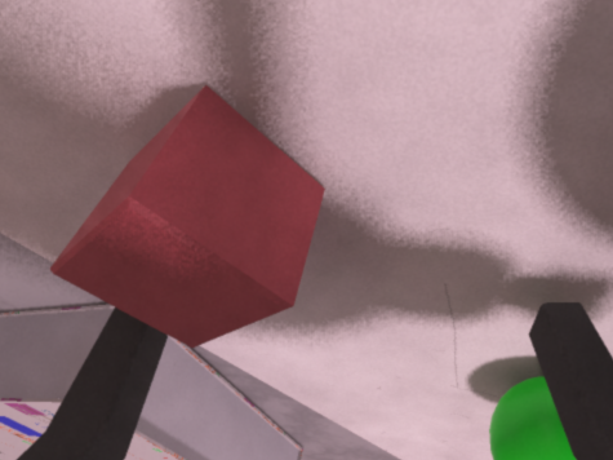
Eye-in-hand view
The ball at 541,456: less than 20 cm from camera? Write 1 for yes and 0 for no.
1
Is distance camera to the point at 528,213 smaller than 4 cm? Write 1 for yes and 0 for no.
0
For this image, determine the depth of the block at 199,228.
7.4 cm
Between the ball at 541,456 and the block at 199,228, what's the distance?
11.2 cm
